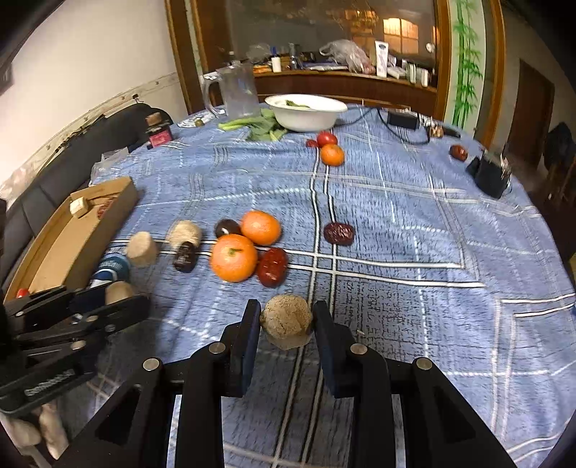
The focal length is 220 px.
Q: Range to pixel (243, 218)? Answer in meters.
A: Looks like 0.182m.
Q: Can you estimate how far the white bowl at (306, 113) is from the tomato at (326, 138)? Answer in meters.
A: Best guess: 0.068m.
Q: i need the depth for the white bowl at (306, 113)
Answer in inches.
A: About 12.5in from the camera.
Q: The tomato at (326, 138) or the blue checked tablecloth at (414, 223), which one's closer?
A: The blue checked tablecloth sits closer.
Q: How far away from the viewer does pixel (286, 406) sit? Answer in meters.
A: I'd say 0.107m.
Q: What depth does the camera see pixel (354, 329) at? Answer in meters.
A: Maybe 0.135m.
